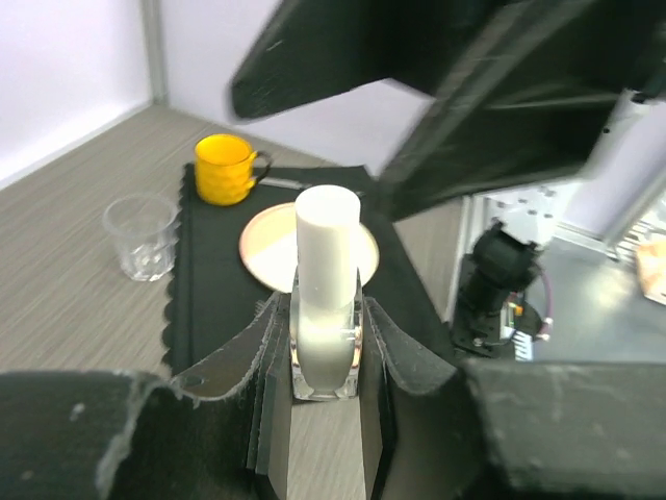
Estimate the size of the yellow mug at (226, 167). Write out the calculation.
Real size ≈ 11.8 cm
Endpoints: (206, 201), (243, 140)
Apparent size = sqrt((243 - 206)^2 + (201 - 140)^2) = 71 px
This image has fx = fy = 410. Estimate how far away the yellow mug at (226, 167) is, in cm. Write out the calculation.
Depth = focal length * real size / apparent size = 410 * 11.8 / 71 = 68.1 cm
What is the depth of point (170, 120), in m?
0.863
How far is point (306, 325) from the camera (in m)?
0.113
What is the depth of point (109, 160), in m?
0.726
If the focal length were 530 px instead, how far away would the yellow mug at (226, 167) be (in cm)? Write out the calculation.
Depth = focal length * real size / apparent size = 530 * 11.8 / 71 = 88.1 cm
